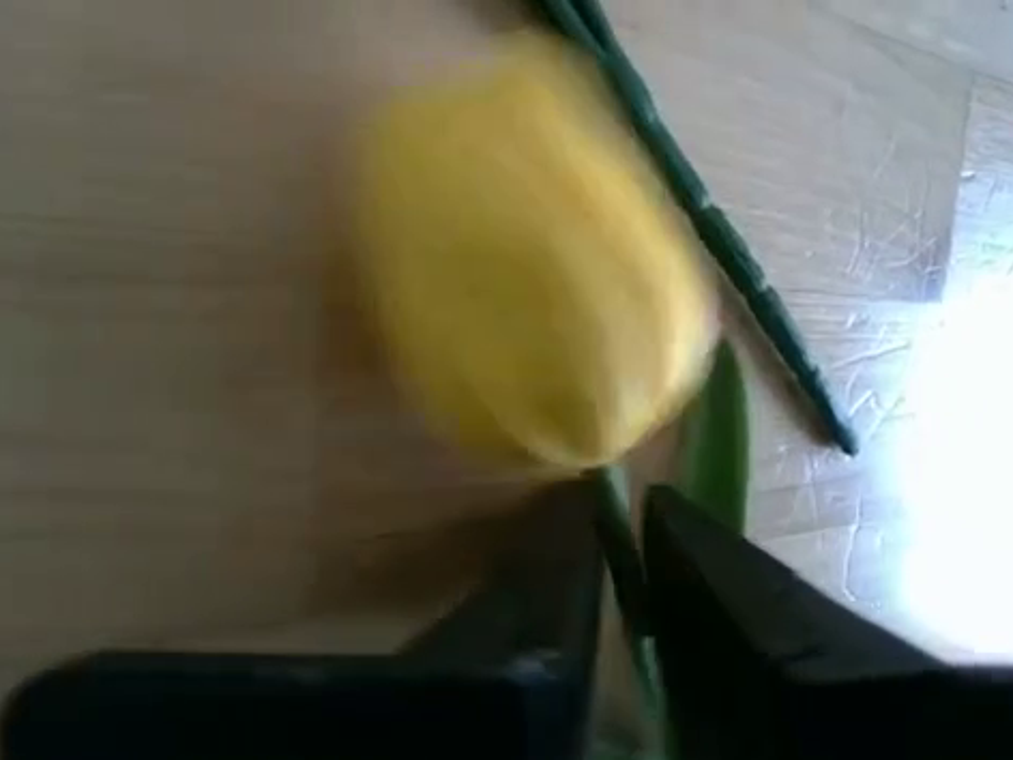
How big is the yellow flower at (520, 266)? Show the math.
Real size ≈ 4.8 cm
Opposite edges: (415, 86), (628, 451)
Apparent size = √((628 - 415)² + (451 - 86)²) = 423 px
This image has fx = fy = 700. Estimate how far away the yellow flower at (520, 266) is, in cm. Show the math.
Distance from the camera = focal length · real size / apparent size = 700 · 4.8 / 423 = 7.9 cm
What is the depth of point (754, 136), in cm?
9.8
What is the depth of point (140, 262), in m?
0.065
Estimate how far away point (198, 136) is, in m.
0.065
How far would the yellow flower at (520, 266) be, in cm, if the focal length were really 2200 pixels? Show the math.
Distance from the camera = focal length · real size / apparent size = 2200 · 4.8 / 423 = 25.0 cm
